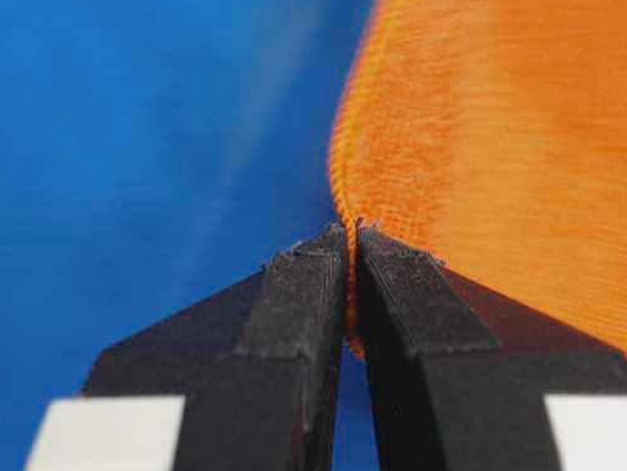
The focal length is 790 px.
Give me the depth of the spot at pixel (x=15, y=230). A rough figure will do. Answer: That's 24 centimeters.
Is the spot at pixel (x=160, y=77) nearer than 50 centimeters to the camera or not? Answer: Yes.
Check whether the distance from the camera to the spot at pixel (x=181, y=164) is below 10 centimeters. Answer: No.
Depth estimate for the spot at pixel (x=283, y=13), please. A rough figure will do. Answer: Estimated at 26 centimeters.
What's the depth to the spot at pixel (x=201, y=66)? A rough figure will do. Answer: The spot at pixel (x=201, y=66) sits about 26 centimeters away.
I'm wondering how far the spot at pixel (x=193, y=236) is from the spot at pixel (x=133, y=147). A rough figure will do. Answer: Estimated: 4 centimeters.
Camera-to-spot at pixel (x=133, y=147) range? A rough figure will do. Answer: Maybe 25 centimeters.
